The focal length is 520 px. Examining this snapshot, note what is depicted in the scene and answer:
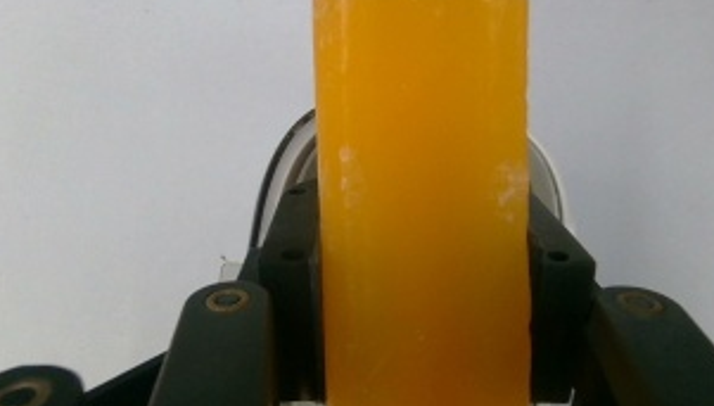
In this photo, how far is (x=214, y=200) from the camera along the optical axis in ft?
0.672

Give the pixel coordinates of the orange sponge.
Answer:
[425,245]

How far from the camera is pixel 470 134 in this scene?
0.076 m

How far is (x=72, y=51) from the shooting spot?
220 millimetres

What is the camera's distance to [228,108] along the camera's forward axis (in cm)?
20.8

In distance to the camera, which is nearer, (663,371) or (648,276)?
(663,371)

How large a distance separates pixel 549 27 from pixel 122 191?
0.584 feet

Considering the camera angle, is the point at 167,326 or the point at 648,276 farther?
the point at 167,326

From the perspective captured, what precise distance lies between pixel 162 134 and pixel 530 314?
0.571 ft

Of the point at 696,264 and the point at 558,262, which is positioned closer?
the point at 558,262

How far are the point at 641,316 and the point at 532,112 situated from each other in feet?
0.436

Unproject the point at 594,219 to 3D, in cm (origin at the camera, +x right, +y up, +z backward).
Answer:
(8.7, -0.6, -18.5)

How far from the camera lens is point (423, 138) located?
7.7 centimetres

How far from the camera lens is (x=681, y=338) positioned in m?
0.066

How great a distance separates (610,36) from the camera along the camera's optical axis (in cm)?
19.2

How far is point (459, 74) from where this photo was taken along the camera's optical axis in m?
0.076

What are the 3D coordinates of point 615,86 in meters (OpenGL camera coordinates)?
(0.095, 0.043, -0.189)

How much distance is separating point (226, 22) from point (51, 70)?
7.7 centimetres
